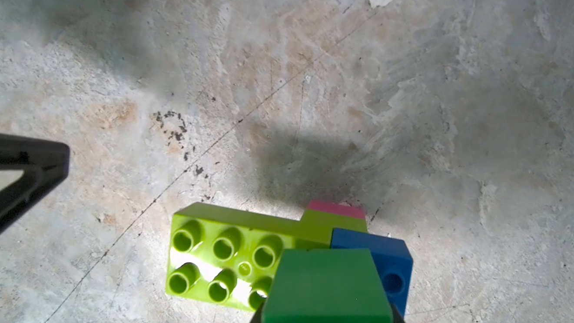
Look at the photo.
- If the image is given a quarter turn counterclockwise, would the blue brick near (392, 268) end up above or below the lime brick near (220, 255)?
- Above
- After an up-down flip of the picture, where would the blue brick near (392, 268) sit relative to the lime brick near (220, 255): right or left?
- Right
